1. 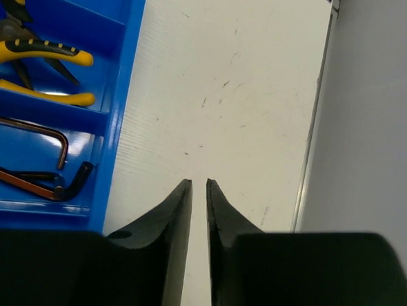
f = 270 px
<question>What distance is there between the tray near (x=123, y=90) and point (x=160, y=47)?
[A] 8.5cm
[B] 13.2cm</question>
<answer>[B]</answer>
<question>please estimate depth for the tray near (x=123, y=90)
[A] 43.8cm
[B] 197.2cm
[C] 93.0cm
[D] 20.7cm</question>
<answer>[D]</answer>
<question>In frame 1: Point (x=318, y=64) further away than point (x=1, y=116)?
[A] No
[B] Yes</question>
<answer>[B]</answer>
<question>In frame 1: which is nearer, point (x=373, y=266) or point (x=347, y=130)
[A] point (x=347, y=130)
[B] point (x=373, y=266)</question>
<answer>[B]</answer>
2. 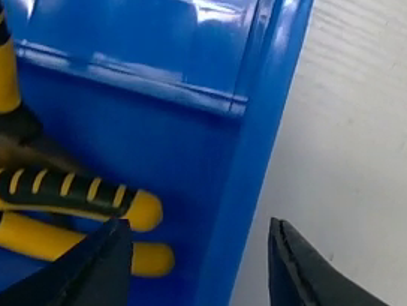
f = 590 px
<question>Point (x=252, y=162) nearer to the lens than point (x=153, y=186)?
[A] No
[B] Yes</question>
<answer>[B]</answer>
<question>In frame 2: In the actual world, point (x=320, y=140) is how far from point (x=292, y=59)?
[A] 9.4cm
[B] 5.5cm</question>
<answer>[A]</answer>
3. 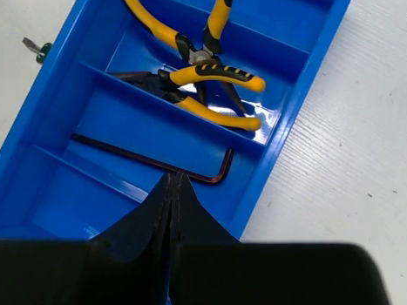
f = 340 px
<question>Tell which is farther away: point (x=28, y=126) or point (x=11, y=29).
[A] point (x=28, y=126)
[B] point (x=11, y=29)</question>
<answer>[B]</answer>
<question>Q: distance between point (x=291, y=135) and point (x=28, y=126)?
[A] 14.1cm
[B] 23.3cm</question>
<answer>[B]</answer>
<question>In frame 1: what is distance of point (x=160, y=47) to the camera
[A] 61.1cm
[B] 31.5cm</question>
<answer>[B]</answer>
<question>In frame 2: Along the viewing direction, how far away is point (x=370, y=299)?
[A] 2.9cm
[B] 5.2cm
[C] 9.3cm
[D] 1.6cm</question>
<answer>[C]</answer>
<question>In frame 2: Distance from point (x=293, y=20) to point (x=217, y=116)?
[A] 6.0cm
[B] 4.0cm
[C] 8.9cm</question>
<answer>[C]</answer>
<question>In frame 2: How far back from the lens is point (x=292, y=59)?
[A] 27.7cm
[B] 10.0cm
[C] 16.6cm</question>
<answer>[C]</answer>
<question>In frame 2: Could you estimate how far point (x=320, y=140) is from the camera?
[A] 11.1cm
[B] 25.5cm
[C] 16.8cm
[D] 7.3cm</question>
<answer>[B]</answer>
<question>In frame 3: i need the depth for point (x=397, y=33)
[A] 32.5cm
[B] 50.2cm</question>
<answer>[A]</answer>
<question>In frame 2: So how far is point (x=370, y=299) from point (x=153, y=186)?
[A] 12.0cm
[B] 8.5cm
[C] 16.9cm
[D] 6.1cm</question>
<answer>[C]</answer>
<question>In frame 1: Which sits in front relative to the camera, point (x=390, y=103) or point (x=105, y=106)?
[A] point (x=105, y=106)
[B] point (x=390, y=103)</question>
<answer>[A]</answer>
